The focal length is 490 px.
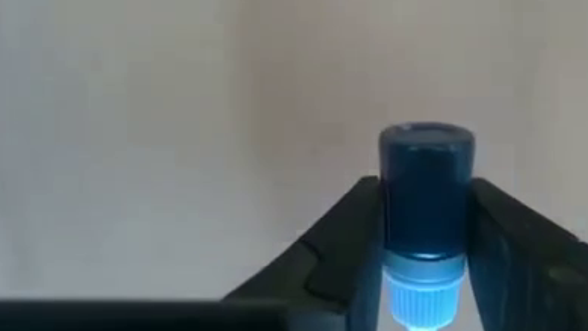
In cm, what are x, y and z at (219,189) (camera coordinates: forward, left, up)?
(14.8, 2.1, -0.7)

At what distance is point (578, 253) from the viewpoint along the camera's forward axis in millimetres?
67

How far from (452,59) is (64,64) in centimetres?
10.8

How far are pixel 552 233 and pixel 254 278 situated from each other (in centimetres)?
4.7

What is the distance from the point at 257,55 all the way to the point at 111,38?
38 millimetres

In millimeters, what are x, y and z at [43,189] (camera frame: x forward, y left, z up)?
(144, 67, -6)

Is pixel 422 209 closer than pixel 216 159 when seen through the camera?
Yes

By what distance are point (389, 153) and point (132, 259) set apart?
0.297 ft

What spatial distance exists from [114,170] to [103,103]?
19 mm

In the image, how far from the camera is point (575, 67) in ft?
0.481

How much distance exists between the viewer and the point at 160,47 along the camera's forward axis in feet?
0.448

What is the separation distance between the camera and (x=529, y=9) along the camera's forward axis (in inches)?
5.55

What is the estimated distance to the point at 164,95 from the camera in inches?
5.51

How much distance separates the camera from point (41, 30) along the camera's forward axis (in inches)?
5.26

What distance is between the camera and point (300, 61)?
0.140 metres

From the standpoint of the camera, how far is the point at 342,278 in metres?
0.065

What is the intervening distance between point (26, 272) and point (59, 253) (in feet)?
0.033

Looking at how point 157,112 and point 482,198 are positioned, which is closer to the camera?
point 482,198

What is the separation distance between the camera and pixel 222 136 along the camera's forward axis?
14.4cm

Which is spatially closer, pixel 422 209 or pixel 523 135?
pixel 422 209

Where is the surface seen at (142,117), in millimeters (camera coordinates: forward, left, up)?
(141, 41, 14)
